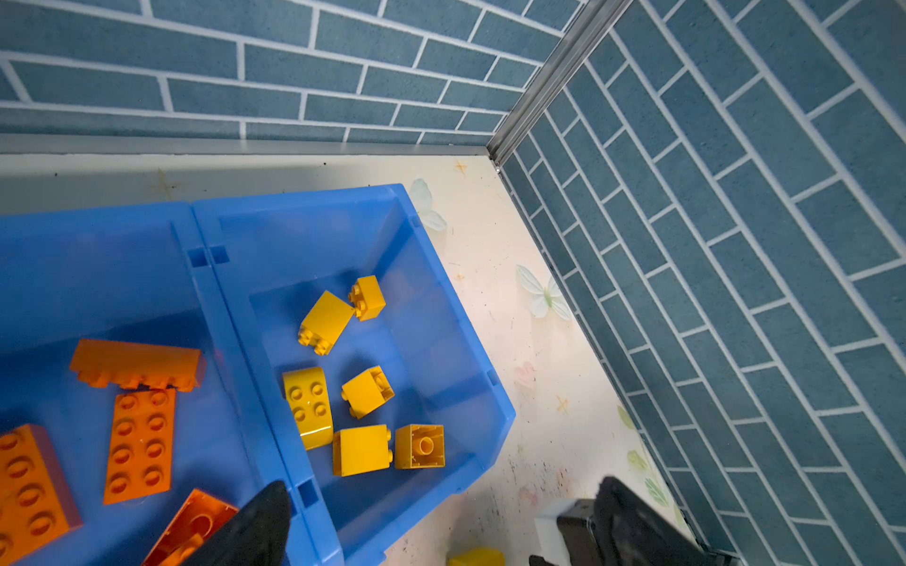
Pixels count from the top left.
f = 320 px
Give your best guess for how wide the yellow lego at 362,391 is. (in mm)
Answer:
Roughly 40 mm.
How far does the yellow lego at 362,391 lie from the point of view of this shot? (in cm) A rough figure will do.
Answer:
Roughly 28 cm.
